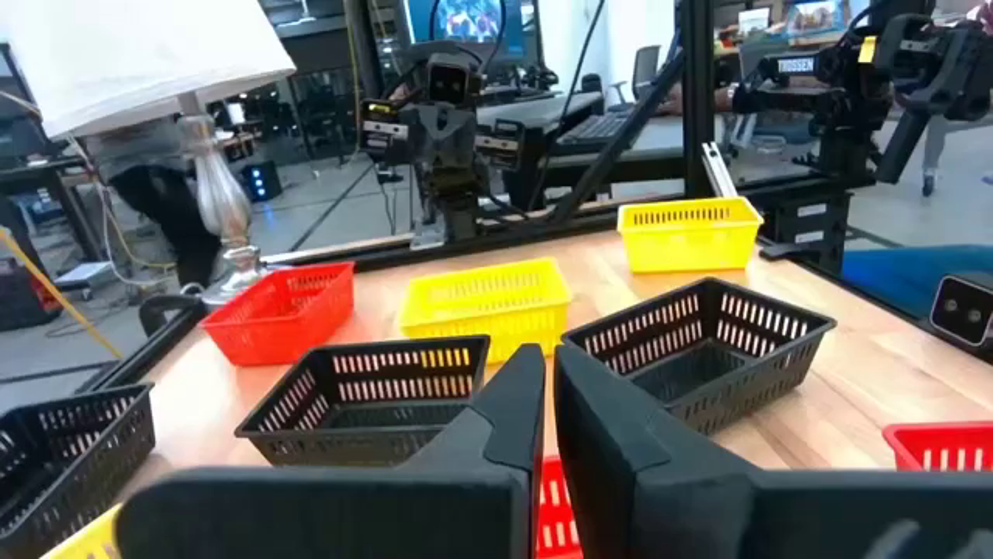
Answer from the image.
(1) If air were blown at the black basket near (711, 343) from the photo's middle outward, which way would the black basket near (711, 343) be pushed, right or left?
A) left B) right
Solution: B) right
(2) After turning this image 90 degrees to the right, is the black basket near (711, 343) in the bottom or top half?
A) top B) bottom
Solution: B) bottom
